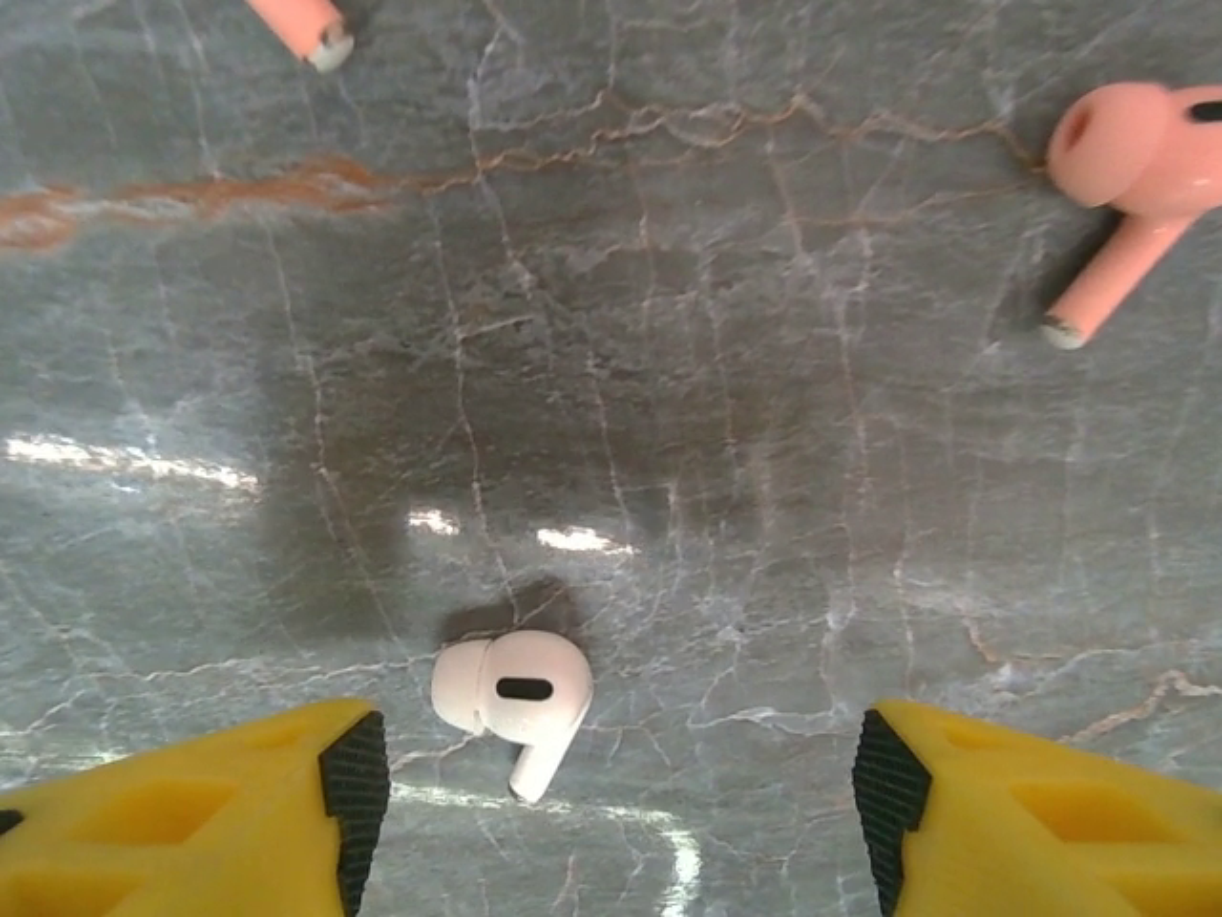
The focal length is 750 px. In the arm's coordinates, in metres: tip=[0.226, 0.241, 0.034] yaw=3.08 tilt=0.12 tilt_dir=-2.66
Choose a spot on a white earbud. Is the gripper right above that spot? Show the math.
White earbud: pixel (510, 698)
Going straight down, the gripper lands at: (606, 632)
Offset right in the picture: about -0.014 m
Offset up in the picture: about -0.001 m
Picture right, in the arm's axes = (cos(yaw), sin(yaw)) = (cos(3.08), sin(3.08)) = (-0.998, 0.062)
Picture up, in the arm's axes = (-sin(yaw), cos(yaw)) = (-0.062, -0.998)
Move = offset right * picture right + offset up * picture up = -0.014 * (-0.998, 0.062) + (-0.001) * (-0.062, -0.998) = (0.014, 0.000) m
New position = tip + move = (0.226, 0.241) + (0.014, 0.000) = (0.240, 0.241) m
Distance to move = sqrt(0.014^2 + 0.000^2) = 0.014 m
Lined up (within 0.02 m)? 0.014 < 0.02, so yes
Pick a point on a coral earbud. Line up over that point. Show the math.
Coral earbud: pixel (1137, 182)
Going straight down, the gripper lands at: (606, 632)
Offset right in the picture: about 0.061 m
Offset up in the picture: about 0.065 m
Picture right, in the arm's axes = (cos(yaw), sin(yaw)) = (cos(3.08), sin(3.08)) = (-0.998, 0.062)
Picture up, in the arm's axes = (-sin(yaw), cos(yaw)) = (-0.062, -0.998)
Move = offset right * picture right + offset up * picture up = 0.061 * (-0.998, 0.062) + 0.065 * (-0.062, -0.998) = (-0.065, -0.061) m
New position = tip + move = (0.226, 0.241) + (-0.065, -0.061) = (0.161, 0.180) m
Distance to move = sqrt((-0.065)^2 + (-0.061)^2) = 0.089 m
Lined up already (within 0.02 m)? 0.089 >= 0.02, so no
